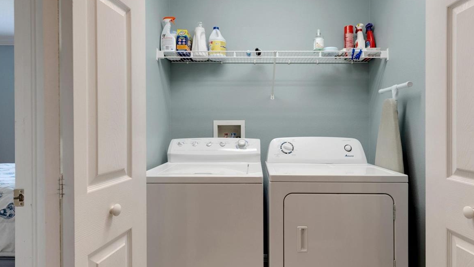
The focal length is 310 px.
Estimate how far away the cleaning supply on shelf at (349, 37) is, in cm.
229.9
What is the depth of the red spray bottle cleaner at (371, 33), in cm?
231.6
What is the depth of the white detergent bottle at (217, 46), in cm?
230.1
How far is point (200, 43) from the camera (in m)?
2.293
